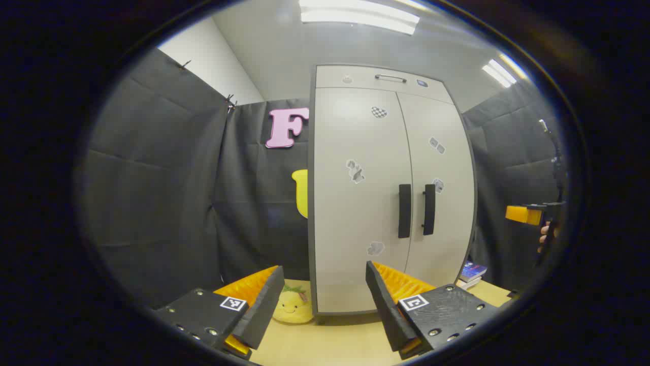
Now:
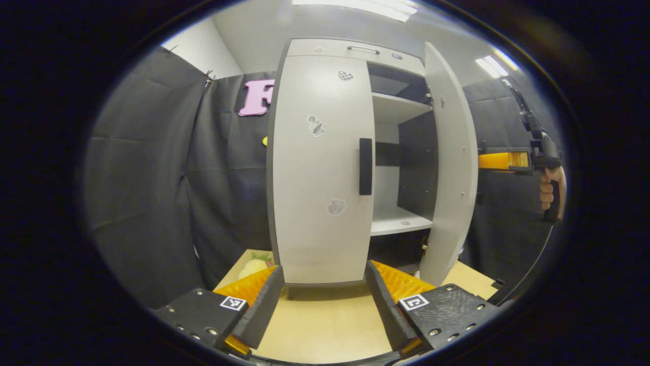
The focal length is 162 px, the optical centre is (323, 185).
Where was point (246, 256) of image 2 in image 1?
hidden
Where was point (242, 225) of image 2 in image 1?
[271, 256]
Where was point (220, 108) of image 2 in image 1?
[245, 137]
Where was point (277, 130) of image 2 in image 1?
[316, 171]
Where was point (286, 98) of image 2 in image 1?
[322, 137]
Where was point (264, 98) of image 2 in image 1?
[290, 130]
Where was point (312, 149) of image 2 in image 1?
[353, 194]
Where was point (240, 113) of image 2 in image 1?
[267, 144]
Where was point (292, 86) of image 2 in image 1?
[327, 123]
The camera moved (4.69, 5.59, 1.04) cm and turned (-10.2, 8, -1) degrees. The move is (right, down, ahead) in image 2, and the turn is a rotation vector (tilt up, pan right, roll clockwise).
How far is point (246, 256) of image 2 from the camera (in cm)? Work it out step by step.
Same point in image 1: hidden, so can't triangulate
Depth ≈ 80.4 cm
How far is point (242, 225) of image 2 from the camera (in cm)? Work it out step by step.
Same point in image 1: (271, 256)
Lens distortion: too large to triangulate
Depth ≈ 93.1 cm
